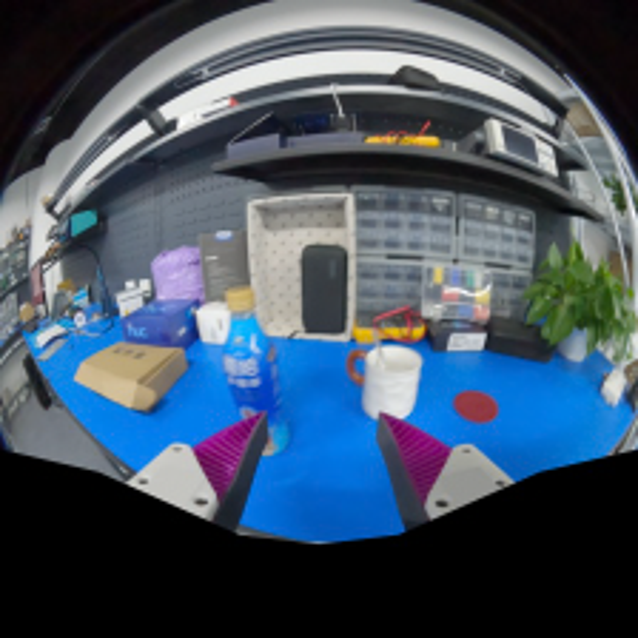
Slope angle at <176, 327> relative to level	89 deg
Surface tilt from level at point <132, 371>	9 deg
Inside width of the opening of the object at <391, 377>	7.4cm
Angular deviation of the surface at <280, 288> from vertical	0 deg
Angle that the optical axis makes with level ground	21 deg
